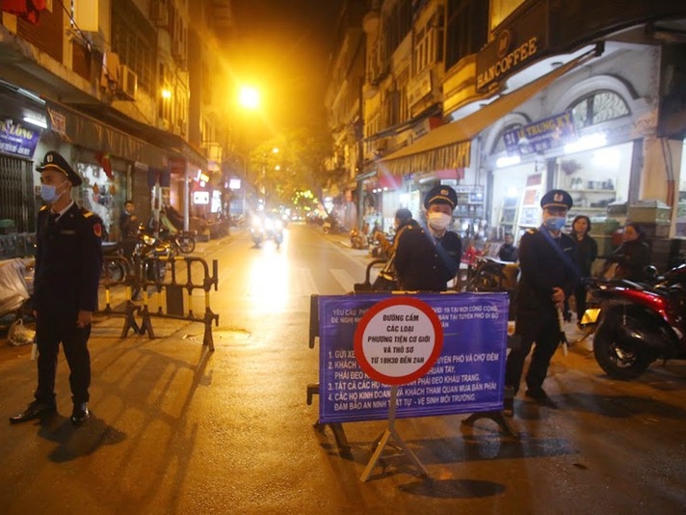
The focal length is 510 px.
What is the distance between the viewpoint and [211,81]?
3862 centimetres

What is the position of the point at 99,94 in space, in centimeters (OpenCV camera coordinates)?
(-666, -447, 1375)

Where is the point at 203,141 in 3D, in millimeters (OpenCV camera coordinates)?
(-9753, -8128, 35316)

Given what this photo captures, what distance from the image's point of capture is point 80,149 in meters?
15.3

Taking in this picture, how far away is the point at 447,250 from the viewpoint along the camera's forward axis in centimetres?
496

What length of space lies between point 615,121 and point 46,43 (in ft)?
40.8

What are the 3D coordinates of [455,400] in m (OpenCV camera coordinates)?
(0.92, 1.17, 4.17)

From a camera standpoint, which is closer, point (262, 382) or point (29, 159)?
point (262, 382)

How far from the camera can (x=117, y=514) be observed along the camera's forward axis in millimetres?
3156

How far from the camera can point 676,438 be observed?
463 cm

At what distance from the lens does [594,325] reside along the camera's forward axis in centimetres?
692

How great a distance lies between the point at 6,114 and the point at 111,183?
998cm

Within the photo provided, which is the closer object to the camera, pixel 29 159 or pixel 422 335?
pixel 422 335

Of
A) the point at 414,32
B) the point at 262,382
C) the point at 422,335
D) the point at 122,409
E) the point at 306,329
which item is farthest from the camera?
the point at 414,32

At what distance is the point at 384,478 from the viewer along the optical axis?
3758 millimetres

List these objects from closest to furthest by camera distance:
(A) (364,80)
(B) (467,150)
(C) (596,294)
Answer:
1. (C) (596,294)
2. (B) (467,150)
3. (A) (364,80)

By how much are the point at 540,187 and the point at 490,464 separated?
11547 millimetres

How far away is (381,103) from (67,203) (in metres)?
29.0

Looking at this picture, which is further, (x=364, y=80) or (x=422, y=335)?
(x=364, y=80)

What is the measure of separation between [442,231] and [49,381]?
3.89m

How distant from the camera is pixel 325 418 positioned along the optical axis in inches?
154

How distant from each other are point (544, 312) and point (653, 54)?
746 centimetres

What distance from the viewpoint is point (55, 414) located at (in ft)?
15.2
